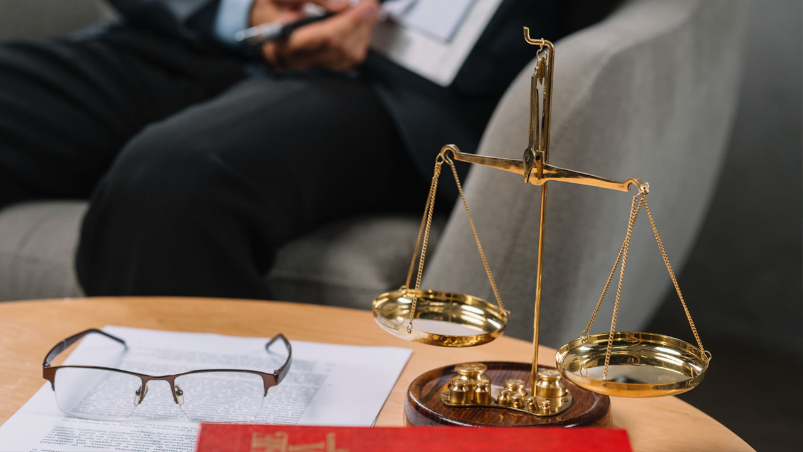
Between the red book and the eyeglass nose bridge at [168, 380], the one closer to the camera is the red book.
Looking through the camera, the scale pan at [633, 365] is about 25.4 inches away.
The camera is separated from the scale chain at [622, 276] by 25.1 inches.
The depth of the eyeglasses is 28.6 inches.
The estimated depth of the point at [357, 382] from the camera is 28.9 inches.
